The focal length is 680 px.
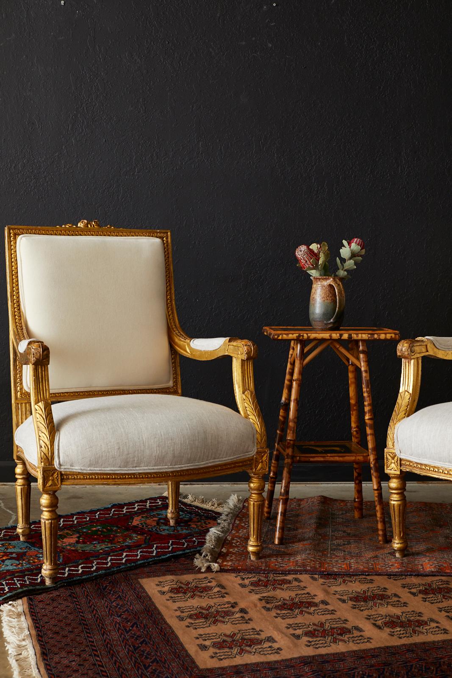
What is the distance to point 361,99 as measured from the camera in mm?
3277

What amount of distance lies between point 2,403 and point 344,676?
224 cm

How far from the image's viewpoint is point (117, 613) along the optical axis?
72.8 inches

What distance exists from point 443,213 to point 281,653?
2.36m

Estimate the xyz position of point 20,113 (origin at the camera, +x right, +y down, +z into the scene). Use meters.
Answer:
(-0.97, -1.06, 3.21)

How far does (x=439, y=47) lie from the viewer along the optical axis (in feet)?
10.7

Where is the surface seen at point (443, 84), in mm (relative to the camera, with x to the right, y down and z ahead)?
(1047, -1225, 3281)

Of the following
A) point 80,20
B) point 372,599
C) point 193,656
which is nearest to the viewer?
point 193,656

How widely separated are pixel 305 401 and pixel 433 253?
96 centimetres

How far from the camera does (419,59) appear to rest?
10.7 feet

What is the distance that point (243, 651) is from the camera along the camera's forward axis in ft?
5.38

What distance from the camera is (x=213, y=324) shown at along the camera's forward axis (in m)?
3.32

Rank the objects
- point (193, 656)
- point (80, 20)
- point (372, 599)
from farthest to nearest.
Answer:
point (80, 20)
point (372, 599)
point (193, 656)

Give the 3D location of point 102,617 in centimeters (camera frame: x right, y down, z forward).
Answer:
(-33, 75, 183)

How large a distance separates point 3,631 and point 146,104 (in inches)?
94.0

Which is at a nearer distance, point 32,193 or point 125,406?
point 125,406

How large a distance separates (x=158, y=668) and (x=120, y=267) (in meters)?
1.39

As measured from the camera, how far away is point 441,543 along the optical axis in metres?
2.39

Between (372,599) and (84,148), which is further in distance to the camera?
(84,148)

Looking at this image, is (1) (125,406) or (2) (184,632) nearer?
(2) (184,632)

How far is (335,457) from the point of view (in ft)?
8.00

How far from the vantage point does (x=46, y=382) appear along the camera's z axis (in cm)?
204

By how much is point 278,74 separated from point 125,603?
2.47 metres
